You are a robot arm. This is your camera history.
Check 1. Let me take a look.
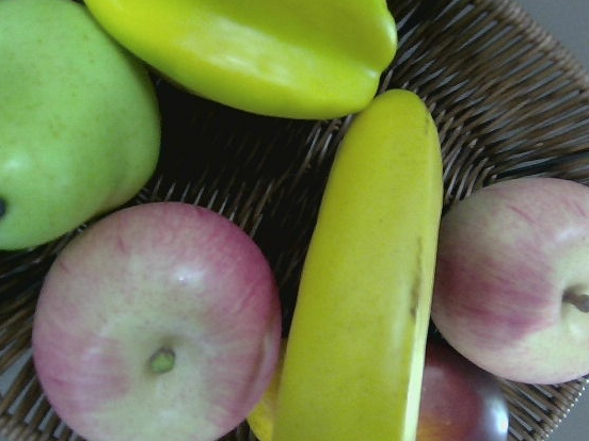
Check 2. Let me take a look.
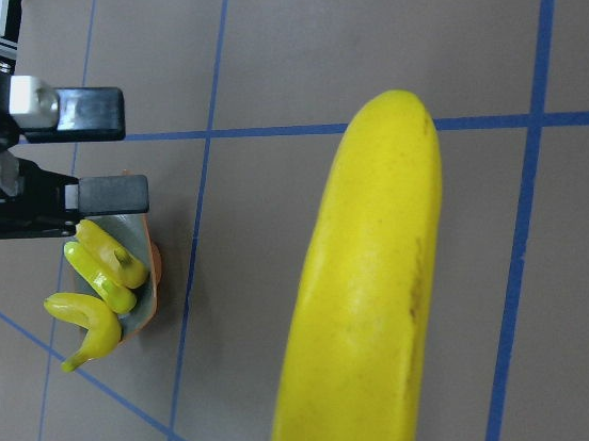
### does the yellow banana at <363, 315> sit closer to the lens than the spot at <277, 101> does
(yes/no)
Yes.

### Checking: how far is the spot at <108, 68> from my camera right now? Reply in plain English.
In camera coordinates, the spot at <108, 68> has a depth of 858 mm.

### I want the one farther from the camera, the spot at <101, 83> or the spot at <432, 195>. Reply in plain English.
Of the spot at <101, 83> and the spot at <432, 195>, the one sitting further away is the spot at <101, 83>.

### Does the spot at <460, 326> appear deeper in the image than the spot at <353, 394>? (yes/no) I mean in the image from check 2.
Yes.

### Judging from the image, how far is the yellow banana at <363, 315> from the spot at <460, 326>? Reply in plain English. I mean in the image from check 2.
From the yellow banana at <363, 315> to the spot at <460, 326> it is 293 mm.

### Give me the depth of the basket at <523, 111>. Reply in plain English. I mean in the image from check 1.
The camera is separated from the basket at <523, 111> by 220 mm.

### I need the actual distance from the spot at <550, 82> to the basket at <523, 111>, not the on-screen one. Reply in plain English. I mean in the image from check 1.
The basket at <523, 111> lies at a distance from the spot at <550, 82> of about 16 mm.

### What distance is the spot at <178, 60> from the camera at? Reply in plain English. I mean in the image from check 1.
The spot at <178, 60> has a depth from the camera of 148 mm.

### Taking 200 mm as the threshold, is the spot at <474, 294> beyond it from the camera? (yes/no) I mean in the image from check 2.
Yes.

